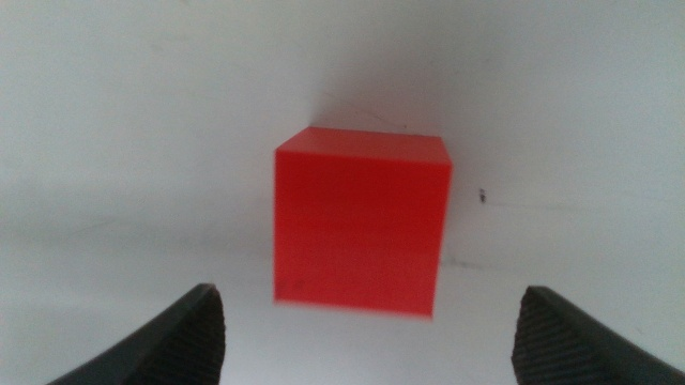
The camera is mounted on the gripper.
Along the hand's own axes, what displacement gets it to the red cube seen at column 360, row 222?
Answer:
Left: 0.001 metres, then up: 0.017 metres, then forward: 0.025 metres
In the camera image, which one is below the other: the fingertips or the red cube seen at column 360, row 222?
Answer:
The fingertips
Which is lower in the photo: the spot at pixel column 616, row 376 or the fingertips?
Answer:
The spot at pixel column 616, row 376
